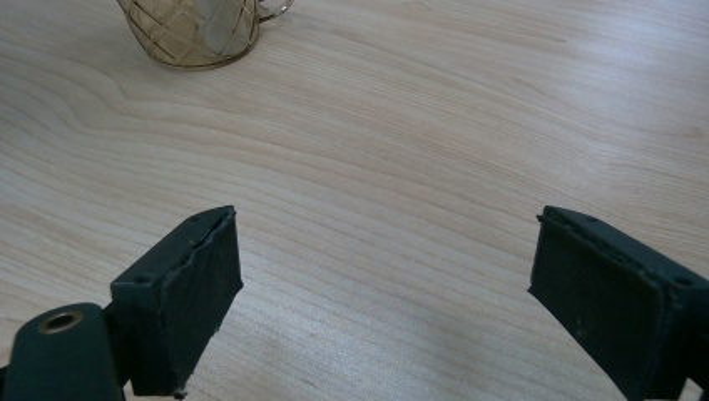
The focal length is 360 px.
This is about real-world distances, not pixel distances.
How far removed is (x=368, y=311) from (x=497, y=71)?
16.7 centimetres

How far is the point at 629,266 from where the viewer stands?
67mm

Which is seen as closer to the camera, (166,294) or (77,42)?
(166,294)

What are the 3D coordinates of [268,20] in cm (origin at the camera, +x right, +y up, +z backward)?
(-5.6, 11.9, -23.9)

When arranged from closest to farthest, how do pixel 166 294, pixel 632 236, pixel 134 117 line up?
pixel 166 294
pixel 632 236
pixel 134 117

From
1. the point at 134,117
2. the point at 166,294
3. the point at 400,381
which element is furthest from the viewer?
the point at 134,117

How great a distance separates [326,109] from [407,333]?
4.69 inches

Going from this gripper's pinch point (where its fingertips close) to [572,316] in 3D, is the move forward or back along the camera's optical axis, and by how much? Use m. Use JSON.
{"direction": "back", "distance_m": 0.030}

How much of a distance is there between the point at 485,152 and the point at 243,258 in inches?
4.84

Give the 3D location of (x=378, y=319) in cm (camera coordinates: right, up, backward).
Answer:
(0.9, -4.3, -13.0)

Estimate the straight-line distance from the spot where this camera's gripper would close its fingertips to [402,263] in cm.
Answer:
3.7

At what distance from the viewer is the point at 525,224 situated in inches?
6.11

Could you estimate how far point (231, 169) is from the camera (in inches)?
6.56

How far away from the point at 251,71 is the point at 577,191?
0.594ft

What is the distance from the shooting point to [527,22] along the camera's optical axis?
250 millimetres

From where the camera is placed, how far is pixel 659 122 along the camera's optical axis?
0.196 meters

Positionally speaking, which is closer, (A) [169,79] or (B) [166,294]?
(B) [166,294]

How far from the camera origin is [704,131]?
19.3 centimetres

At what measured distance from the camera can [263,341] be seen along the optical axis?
12.4 cm

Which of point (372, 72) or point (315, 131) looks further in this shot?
point (372, 72)

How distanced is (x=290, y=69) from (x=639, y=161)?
19.0cm

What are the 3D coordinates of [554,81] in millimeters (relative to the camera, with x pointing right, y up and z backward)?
(119, 71, -214)

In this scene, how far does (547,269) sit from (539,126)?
126 millimetres

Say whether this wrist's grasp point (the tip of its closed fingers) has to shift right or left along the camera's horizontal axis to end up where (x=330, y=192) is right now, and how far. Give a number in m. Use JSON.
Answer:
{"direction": "left", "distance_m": 0.019}

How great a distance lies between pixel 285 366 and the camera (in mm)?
120

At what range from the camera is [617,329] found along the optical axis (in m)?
0.070

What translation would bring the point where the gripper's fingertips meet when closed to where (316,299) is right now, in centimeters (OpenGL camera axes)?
(-2.2, -3.0, -2.1)
